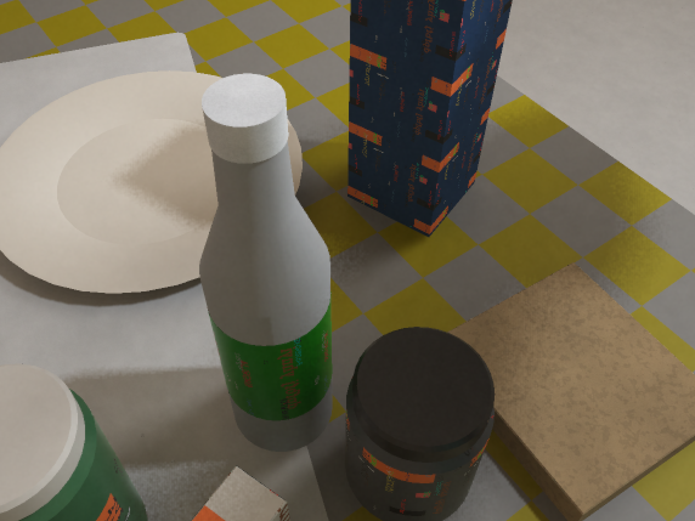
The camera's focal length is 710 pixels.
### Roughly how far is the surface at column 157, row 105 from the box @ column 586, row 391 in the actual scene, in millimetres?
407 millimeters.

### Which is farther away in this picture, the jar @ column 22, row 470 or the plate @ column 111, row 185?
The plate.

### Out of the box @ column 586, row 391 and the surface at column 116, row 131, which is closer in?
The box @ column 586, row 391.

### how far is it the surface at column 196, row 126 to the plate @ column 111, row 185
(Unit: millimetres)
89 millimeters.

### Along the optical axis, what's the offset from the surface at column 397, row 513 to the surface at column 543, row 334, in millimetres?
75 millimeters.

### Estimate the camera's range to the surface at column 196, row 126. (Unit: millimetres)
587 millimeters.

